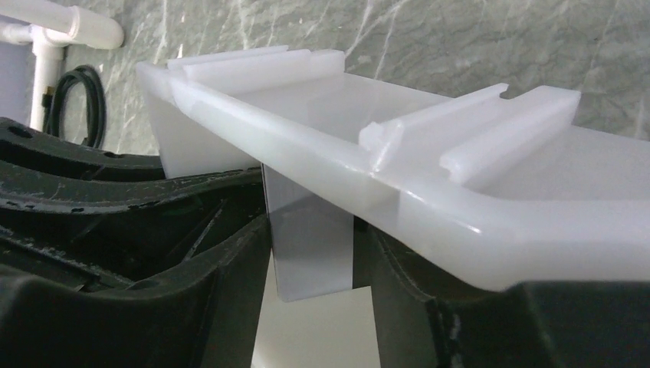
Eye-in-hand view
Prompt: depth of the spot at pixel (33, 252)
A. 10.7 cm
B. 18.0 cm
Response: A.

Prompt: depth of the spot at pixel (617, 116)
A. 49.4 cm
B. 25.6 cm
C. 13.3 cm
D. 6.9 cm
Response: C.

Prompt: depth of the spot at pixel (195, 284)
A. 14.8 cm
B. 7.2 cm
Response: B.

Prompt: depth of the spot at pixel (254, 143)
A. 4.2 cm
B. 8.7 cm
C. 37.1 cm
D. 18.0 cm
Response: B.

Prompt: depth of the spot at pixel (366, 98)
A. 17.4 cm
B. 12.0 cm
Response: B.

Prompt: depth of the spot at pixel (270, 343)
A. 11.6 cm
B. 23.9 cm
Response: B.

